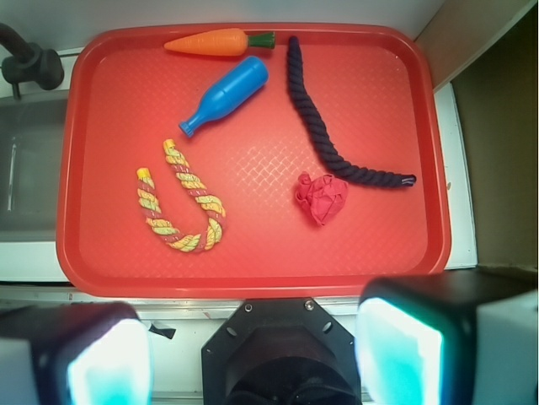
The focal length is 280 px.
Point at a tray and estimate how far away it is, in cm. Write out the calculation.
Pixel: (109, 100)
Opposite edges: (62, 161), (441, 161)
Apparent size = 441 - 62 = 379 px
True size ~ 41.7 cm
Depth = focal length * true size / apparent size = 280 * 41.7 / 379 = 30.8 cm
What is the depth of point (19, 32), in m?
0.296
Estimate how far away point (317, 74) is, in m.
0.323
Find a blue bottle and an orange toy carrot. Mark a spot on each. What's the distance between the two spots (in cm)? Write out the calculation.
Blue bottle: pixel (225, 95), depth ~ 29.1 cm
Orange toy carrot: pixel (217, 41), depth ~ 30.8 cm
Gap in the image plane ~ 7.1 cm
Depth gap = 30.8 - 29.1 = 1.7 cm
Distance = sqrt(gap in the image plane**2 + depth gap**2) = sqrt(7.1**2 + 1.7**2) = 7.3 cm
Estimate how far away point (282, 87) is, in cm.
31.9
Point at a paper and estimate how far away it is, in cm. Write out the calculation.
Pixel: (322, 198)
Opposite edges: (301, 174), (339, 212)
Apparent size = sqrt((339 - 301)**2 + (212 - 174)**2) = 54 px
True size ~ 5.3 cm
Depth = focal length * true size / apparent size = 280 * 5.3 / 54 = 27.5 cm
